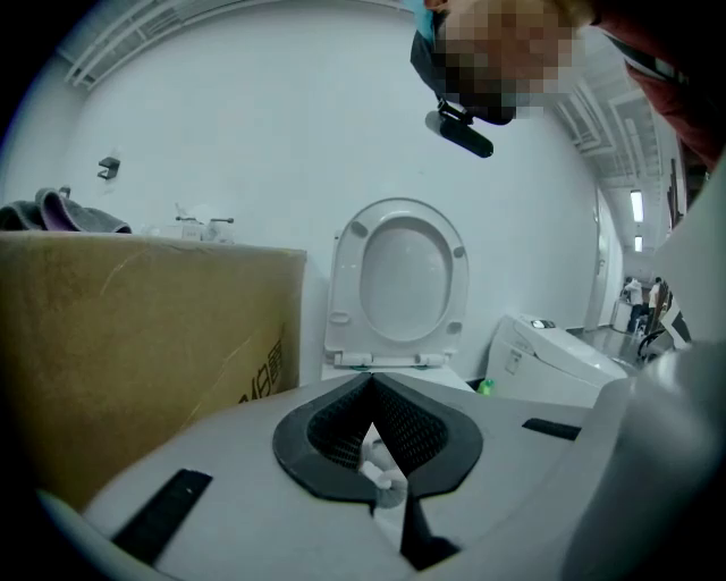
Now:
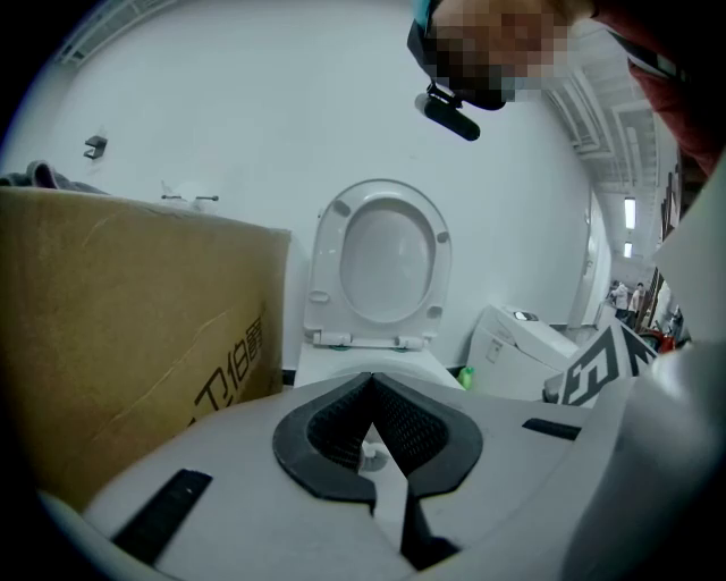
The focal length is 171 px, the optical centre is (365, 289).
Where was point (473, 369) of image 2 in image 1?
[493, 381]
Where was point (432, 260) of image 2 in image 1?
[450, 276]
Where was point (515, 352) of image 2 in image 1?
[534, 361]
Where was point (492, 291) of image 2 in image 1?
[508, 300]
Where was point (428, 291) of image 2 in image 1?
[447, 306]
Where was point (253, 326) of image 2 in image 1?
[274, 349]
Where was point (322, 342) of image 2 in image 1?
[343, 362]
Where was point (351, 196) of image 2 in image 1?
[367, 217]
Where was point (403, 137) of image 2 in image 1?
[411, 153]
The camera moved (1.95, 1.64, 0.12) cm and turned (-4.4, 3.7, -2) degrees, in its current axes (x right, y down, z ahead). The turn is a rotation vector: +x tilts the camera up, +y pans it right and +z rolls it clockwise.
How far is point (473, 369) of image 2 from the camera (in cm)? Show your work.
Match in image 1: (493, 381)
Lens distortion: too large to triangulate
Depth by eye ≈ 70.4 cm
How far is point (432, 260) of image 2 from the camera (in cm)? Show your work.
Match in image 1: (450, 276)
Lens distortion: small
Corrected for the turn = (450, 276) rotated by (4.4, -3.7, 2) degrees = (438, 266)
Shift in x = 438 − 432 = 6 px, too small to triangulate
Depth by eye ≈ 43.0 cm
